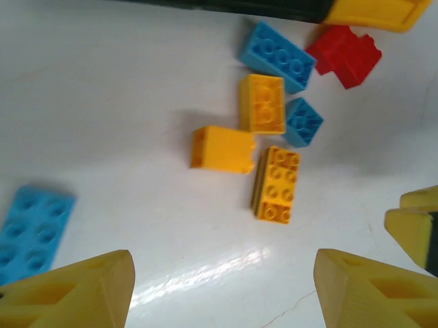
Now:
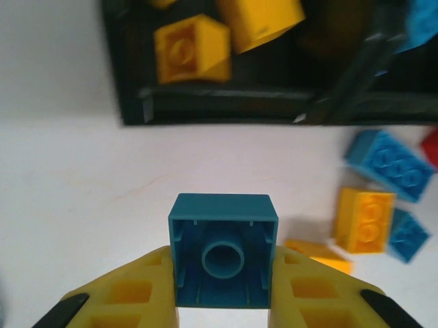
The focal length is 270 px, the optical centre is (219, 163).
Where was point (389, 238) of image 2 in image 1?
[287, 121]
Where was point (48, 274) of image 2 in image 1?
out of view
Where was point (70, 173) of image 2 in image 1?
out of view
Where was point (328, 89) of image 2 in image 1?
out of view
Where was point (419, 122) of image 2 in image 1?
[288, 9]
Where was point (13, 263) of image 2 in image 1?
out of view
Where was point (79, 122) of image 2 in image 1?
out of view
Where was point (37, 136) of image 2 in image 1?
out of view
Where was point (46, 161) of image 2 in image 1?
out of view
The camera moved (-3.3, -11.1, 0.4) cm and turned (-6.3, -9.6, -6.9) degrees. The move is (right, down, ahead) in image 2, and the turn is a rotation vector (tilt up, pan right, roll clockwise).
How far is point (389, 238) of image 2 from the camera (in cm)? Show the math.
In image 1: (287, 121)
Lens distortion: small
With the camera's turn undone = (287, 121) rotated by (6.3, 9.6, 6.9) degrees = (347, 99)
Parallax in y = 99 - 238 = -139 px
Pixels from centre = 99 - 163 = -64 px
Depth = (focal length · move down - pixels from centre · move ahead) / parallax = (270 · (-11.1) - (-64) · 0.4) / (-139) = (-2997 - (-25.6)) / (-139) = -2971.4 / (-139) = 21.4 cm
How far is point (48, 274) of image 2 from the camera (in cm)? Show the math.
In image 1: out of view, so can't triangulate
Depth ≈ 17.0 cm
